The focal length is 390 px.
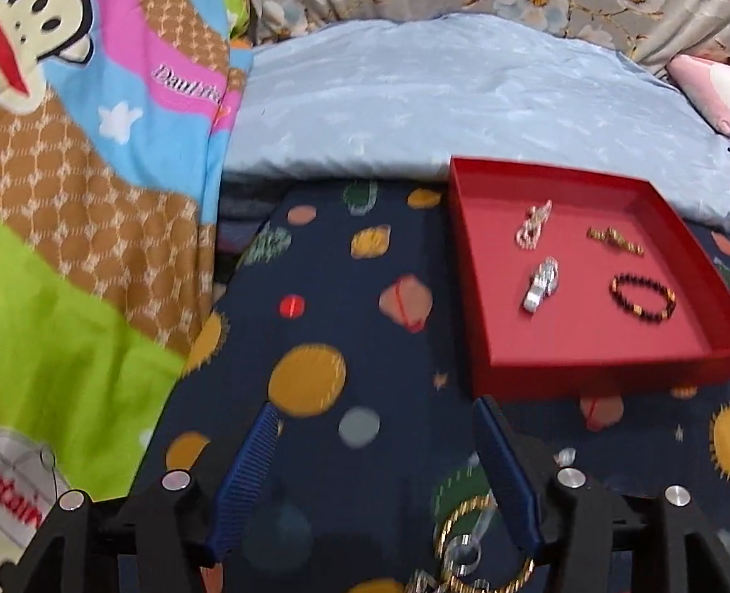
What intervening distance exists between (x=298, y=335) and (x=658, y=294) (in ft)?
1.054

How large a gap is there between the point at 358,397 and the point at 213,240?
0.228 metres

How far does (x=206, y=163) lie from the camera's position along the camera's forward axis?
1.278ft

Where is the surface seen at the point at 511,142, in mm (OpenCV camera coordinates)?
(172, -183, 408)

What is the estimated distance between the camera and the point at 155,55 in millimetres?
410

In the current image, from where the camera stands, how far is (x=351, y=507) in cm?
19.0

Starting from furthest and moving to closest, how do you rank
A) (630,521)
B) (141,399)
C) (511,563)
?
1. (141,399)
2. (511,563)
3. (630,521)

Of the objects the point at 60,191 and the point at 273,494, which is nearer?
the point at 273,494

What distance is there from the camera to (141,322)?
0.298m

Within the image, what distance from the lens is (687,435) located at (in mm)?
191

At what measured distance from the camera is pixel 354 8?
0.879m

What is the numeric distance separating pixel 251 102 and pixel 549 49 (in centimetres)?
79.0

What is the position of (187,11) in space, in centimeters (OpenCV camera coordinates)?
(-29.6, -47.3, 46.1)

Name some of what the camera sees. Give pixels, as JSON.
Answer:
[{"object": "gold chain", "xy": [481, 553]}]

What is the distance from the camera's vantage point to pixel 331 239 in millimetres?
349

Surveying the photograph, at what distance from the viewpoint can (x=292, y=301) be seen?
0.299m

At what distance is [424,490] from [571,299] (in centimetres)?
19.4

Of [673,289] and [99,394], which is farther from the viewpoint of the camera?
[673,289]
